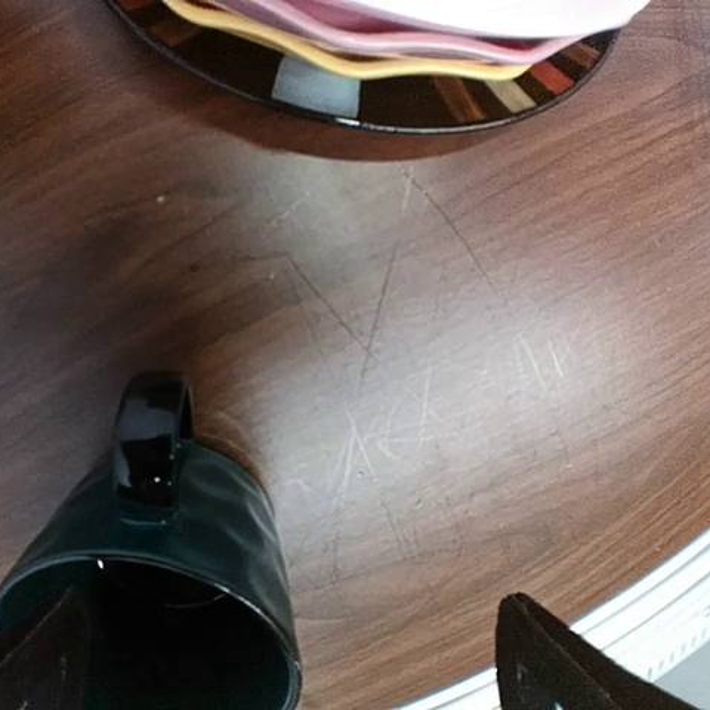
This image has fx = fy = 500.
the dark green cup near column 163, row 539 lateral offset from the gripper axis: left by 3.1 cm
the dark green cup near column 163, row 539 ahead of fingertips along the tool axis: 2.2 cm
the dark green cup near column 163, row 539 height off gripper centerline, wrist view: up by 0.4 cm
